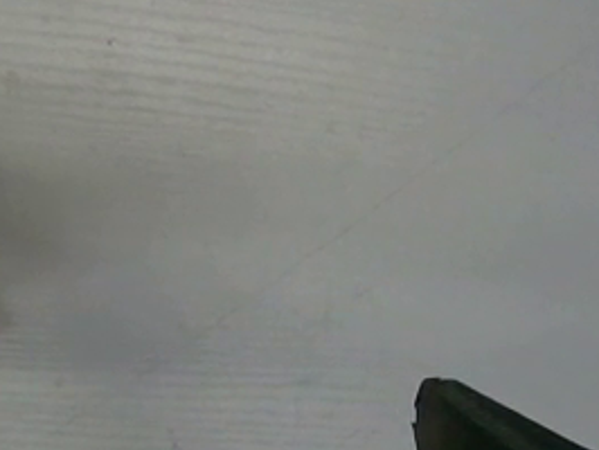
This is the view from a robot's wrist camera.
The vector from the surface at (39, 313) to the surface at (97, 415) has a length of 4 cm.
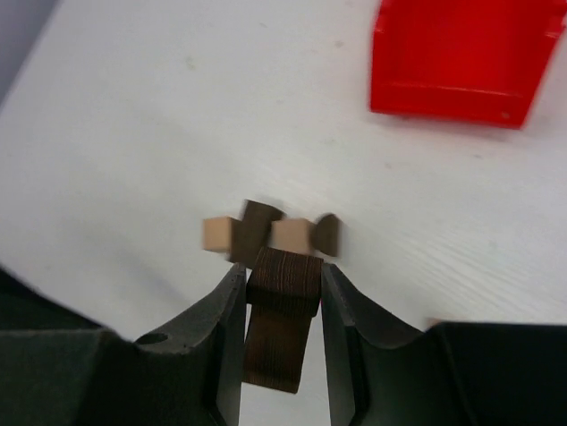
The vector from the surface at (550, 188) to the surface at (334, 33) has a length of 25 cm.
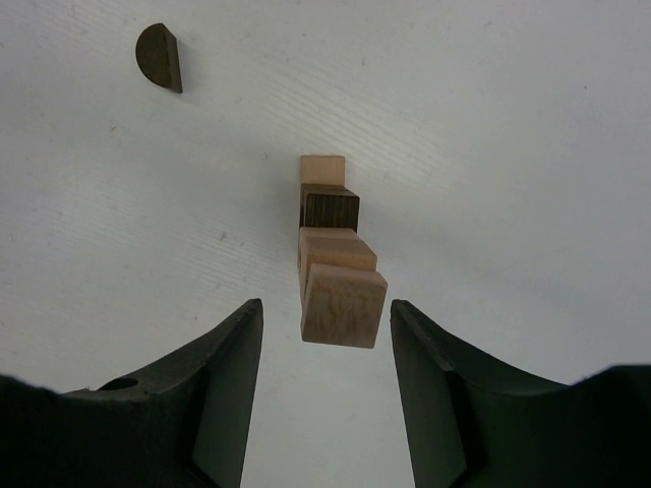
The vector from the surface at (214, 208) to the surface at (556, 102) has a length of 26 cm.
